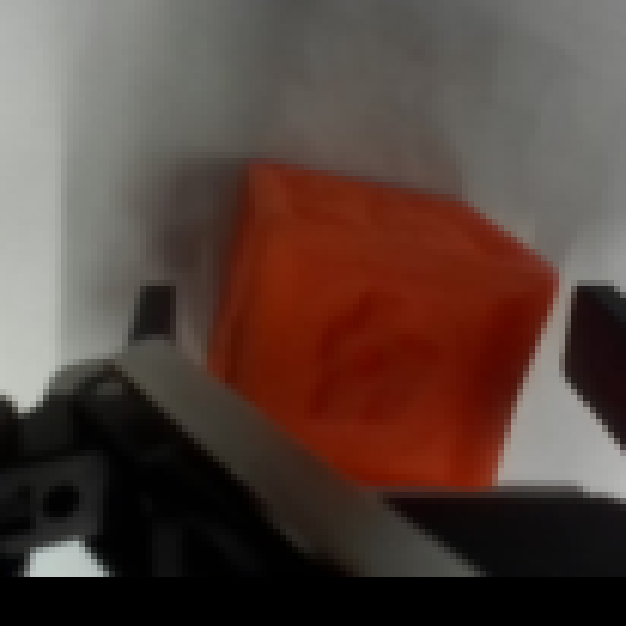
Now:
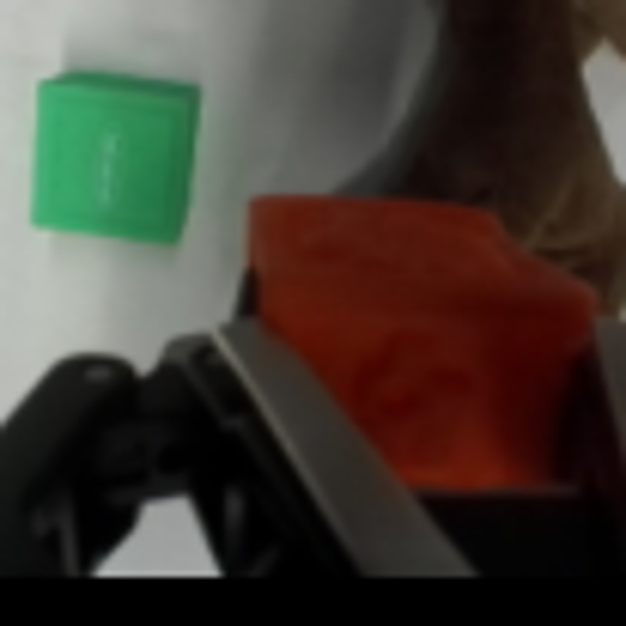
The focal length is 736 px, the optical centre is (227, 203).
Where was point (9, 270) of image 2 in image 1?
out of view
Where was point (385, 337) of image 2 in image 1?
moved
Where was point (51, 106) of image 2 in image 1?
out of view
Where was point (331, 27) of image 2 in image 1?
out of view
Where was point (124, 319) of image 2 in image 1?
out of view
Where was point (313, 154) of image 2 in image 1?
out of view
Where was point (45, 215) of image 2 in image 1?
out of view
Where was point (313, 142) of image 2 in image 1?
out of view
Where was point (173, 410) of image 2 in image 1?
on the gripper
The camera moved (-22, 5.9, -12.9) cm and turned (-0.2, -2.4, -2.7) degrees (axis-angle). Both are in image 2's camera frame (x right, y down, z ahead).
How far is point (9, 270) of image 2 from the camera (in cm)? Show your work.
Same point in image 1: out of view, so can't triangulate
Depth by eye ≈ 32.7 cm
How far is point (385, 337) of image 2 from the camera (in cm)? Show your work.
Same point in image 1: it moved, so can't triangulate
Depth by eye ≈ 11.2 cm
